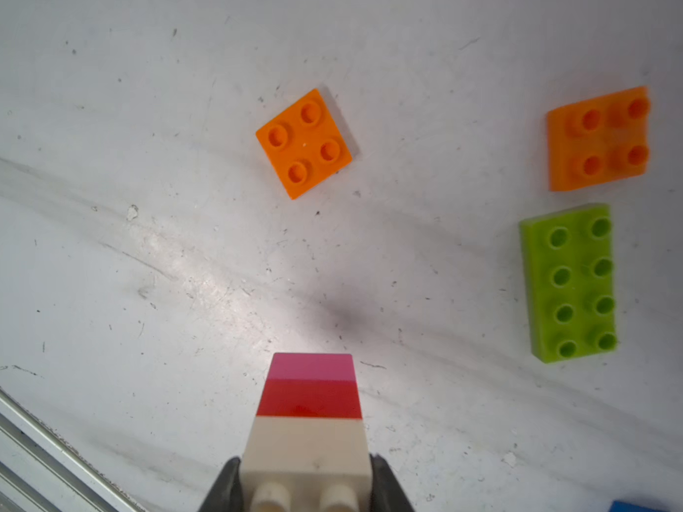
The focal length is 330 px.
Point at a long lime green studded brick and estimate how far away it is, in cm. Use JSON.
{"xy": [567, 237], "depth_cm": 14.1}
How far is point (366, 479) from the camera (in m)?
0.08
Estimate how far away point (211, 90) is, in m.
0.15
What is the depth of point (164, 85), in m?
0.15
